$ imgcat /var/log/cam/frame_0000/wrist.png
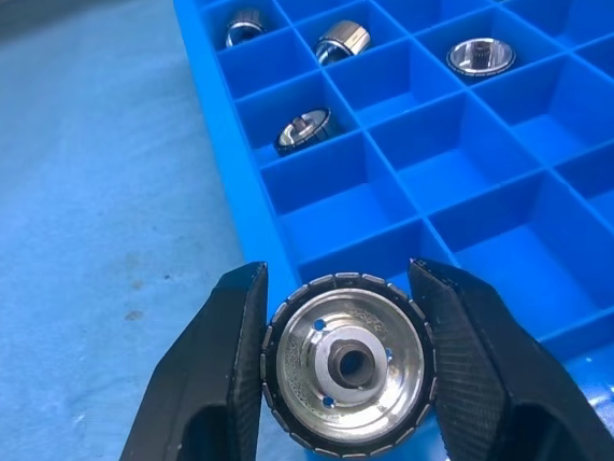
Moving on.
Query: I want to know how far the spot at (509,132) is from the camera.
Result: about 18 centimeters
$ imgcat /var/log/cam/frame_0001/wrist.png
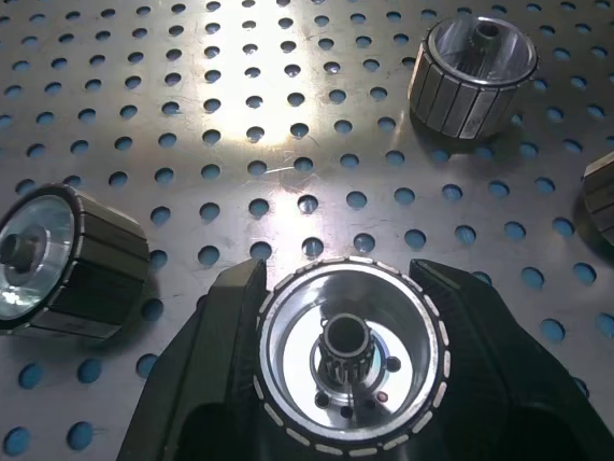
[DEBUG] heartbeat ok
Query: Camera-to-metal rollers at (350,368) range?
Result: about 8 centimeters
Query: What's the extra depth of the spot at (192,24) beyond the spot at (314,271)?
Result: about 10 centimeters
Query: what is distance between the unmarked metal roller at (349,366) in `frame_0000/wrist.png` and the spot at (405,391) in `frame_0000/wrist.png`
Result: about 1 centimeter
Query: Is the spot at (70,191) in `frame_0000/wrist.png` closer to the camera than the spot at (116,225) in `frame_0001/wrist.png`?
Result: no
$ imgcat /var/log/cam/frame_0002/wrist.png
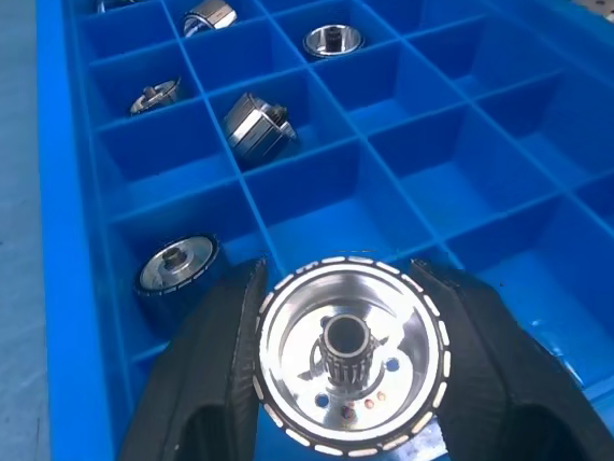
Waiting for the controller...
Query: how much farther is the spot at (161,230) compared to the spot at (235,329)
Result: about 9 centimeters
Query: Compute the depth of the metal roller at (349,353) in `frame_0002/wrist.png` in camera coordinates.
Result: about 7 centimeters
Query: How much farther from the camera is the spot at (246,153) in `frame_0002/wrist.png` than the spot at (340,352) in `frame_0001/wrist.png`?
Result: 11 centimeters
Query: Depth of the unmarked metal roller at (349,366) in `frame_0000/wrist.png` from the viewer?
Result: about 8 centimeters
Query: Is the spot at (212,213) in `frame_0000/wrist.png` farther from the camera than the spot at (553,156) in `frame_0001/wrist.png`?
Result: yes
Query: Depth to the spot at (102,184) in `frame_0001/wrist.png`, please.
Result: about 14 centimeters
